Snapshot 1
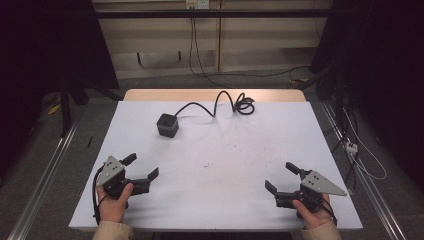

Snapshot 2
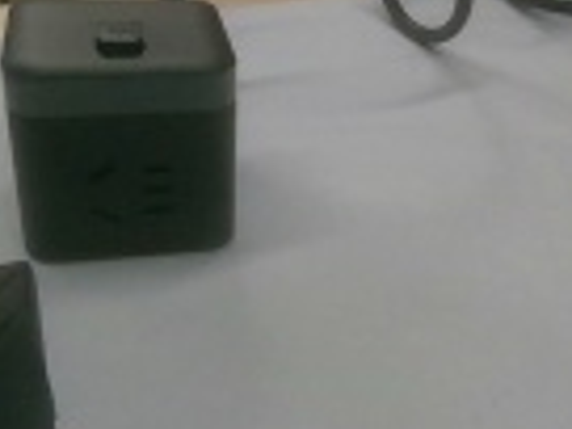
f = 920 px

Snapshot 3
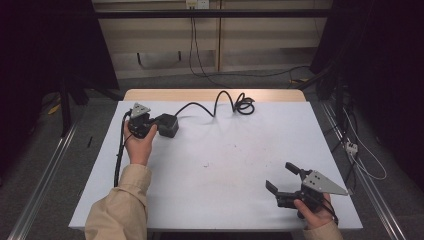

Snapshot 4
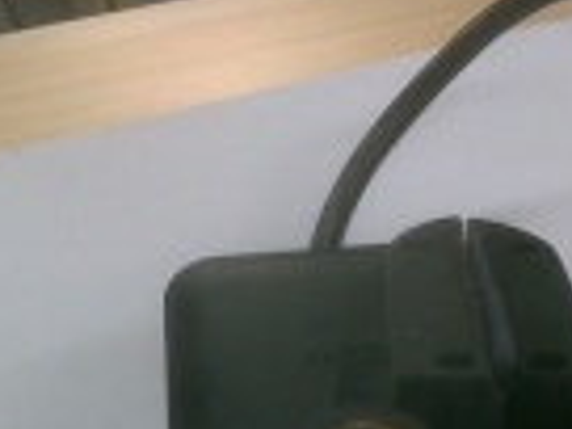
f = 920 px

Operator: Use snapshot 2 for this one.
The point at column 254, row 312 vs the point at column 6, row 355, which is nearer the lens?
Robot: the point at column 6, row 355
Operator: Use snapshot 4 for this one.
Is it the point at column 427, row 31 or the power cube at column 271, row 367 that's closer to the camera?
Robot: the power cube at column 271, row 367
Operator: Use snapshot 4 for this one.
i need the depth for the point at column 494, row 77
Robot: 30.7 cm
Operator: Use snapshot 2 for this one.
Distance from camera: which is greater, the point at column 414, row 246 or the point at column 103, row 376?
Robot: the point at column 414, row 246
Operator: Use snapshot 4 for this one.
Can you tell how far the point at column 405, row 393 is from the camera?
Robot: 7.9 cm
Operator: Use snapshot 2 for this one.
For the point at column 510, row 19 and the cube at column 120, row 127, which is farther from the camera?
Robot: the point at column 510, row 19
